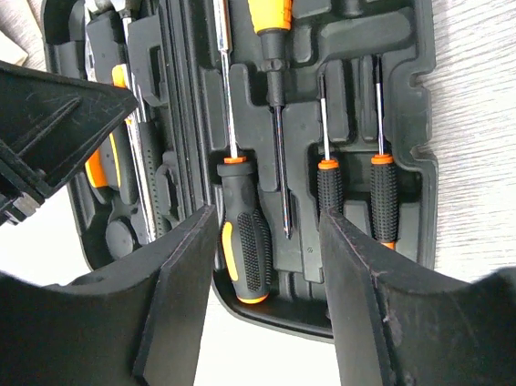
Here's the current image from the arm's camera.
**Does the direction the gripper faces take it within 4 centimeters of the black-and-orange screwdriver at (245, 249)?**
no

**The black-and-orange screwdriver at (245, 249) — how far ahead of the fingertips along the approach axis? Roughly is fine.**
3 centimeters

